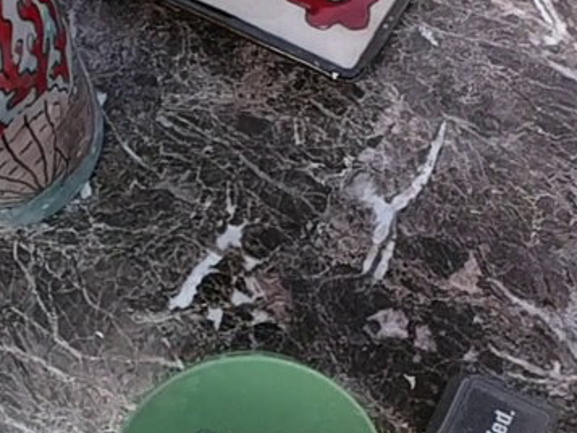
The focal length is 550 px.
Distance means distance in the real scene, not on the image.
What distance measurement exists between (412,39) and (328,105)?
0.165ft

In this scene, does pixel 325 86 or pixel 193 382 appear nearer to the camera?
pixel 193 382

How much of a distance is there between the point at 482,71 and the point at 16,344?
22.0 centimetres

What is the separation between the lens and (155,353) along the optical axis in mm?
192

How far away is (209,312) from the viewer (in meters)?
0.196

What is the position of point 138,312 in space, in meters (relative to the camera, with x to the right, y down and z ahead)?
(-0.054, 0.035, 0.194)

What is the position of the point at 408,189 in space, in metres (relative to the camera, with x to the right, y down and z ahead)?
(0.046, -0.010, 0.211)

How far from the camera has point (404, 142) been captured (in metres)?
0.216

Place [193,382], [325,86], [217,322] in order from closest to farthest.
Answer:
[193,382] → [217,322] → [325,86]

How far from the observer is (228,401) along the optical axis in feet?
0.292

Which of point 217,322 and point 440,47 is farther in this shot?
point 440,47

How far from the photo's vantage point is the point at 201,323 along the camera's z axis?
7.68 inches

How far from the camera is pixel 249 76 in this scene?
0.217 m

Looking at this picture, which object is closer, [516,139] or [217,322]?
[217,322]

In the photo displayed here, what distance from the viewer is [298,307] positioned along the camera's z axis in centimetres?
19.9

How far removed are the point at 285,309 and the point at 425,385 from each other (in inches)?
2.38

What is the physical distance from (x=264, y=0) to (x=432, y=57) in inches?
2.92

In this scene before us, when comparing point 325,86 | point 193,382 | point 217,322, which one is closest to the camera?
point 193,382

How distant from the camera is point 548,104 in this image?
22.5cm

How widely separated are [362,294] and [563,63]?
143mm

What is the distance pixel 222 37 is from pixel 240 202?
7.1cm

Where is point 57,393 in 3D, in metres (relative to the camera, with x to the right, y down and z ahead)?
(-0.084, 0.066, 0.185)

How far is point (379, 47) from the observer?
0.664ft
